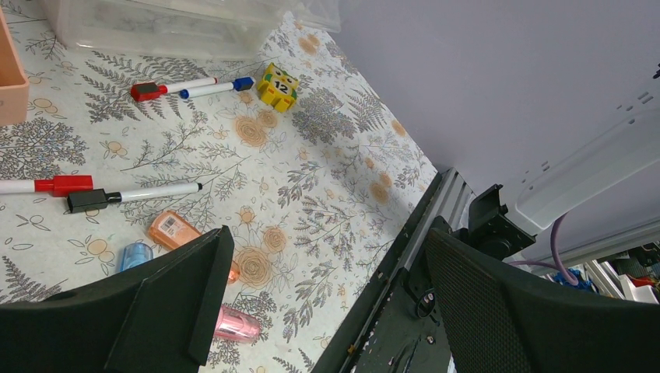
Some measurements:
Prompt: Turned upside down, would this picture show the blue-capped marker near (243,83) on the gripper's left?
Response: no

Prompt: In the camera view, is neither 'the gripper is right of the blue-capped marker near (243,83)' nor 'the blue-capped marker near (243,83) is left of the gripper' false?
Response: yes

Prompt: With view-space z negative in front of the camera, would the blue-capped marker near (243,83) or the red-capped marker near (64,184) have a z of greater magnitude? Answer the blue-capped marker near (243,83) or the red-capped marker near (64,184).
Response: the blue-capped marker

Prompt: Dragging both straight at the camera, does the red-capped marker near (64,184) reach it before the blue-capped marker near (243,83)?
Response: yes

